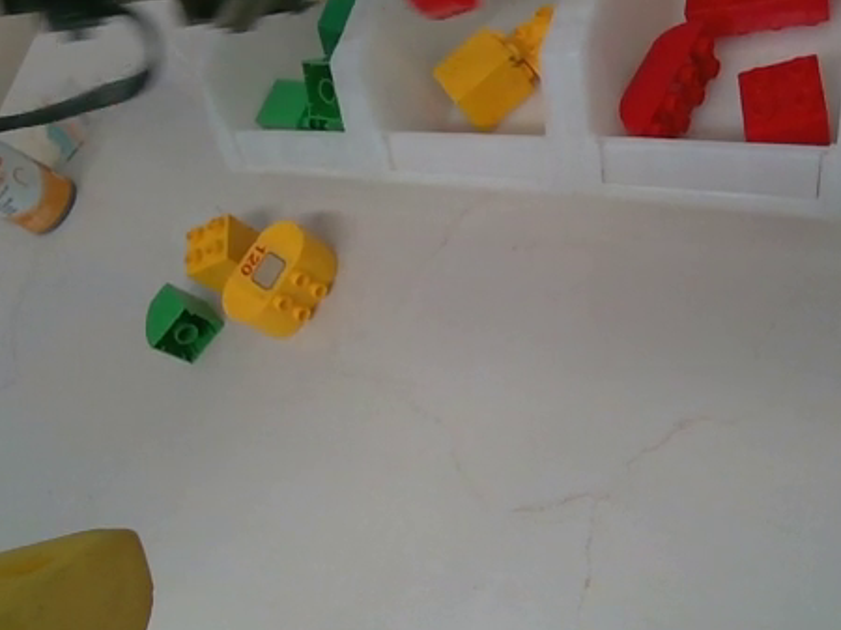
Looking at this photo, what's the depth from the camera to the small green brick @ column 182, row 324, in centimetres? 43.2
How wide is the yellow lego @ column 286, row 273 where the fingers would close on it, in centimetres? 4.7
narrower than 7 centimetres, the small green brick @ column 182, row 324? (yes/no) Yes.
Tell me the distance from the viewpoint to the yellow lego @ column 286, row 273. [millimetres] 397
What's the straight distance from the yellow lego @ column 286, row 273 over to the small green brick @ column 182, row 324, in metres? 0.086
